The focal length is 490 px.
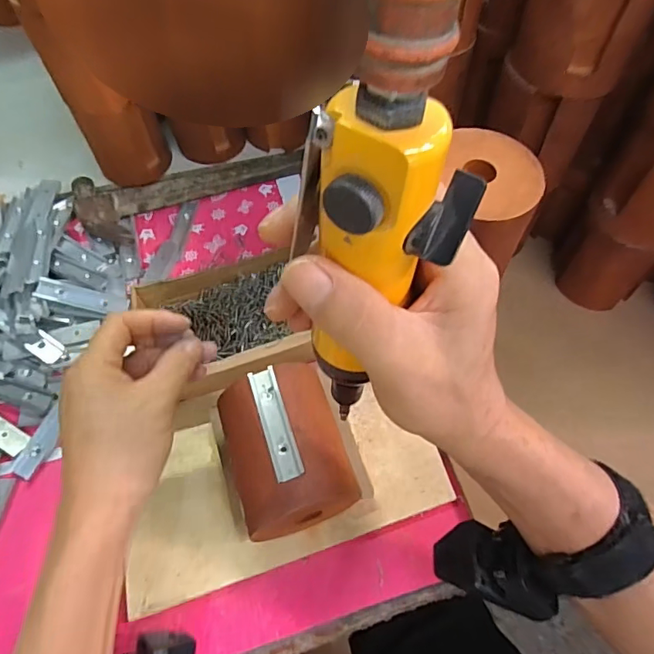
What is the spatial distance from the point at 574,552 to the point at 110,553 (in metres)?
0.235

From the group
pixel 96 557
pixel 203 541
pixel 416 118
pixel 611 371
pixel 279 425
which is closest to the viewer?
pixel 416 118

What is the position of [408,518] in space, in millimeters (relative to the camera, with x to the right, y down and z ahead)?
(65, 148, 397)

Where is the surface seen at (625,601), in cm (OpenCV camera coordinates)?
(14.3, 13.0, 23.9)

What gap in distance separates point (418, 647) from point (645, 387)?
325mm

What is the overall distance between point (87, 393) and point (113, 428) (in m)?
0.024

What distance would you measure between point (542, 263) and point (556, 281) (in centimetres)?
2.5

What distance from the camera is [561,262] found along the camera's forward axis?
0.479 m

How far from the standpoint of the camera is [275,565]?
0.380m

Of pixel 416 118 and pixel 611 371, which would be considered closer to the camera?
pixel 416 118

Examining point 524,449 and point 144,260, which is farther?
point 144,260

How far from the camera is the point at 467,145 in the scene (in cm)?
30.3

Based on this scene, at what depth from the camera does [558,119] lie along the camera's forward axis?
0.342m

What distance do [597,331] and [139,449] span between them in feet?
1.340

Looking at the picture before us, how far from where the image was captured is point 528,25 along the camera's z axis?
0.313 m

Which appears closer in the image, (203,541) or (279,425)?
(279,425)

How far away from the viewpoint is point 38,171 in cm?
57.6

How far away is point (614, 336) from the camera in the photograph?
46.0 cm

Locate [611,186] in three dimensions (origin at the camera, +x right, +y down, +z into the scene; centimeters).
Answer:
(22.9, -11.3, 37.4)

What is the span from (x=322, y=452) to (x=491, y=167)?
0.217 metres

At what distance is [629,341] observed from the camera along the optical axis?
454 mm

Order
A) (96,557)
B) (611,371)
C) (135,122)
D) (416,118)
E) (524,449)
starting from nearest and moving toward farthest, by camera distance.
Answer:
(416,118), (524,449), (96,557), (611,371), (135,122)

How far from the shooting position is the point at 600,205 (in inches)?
15.39
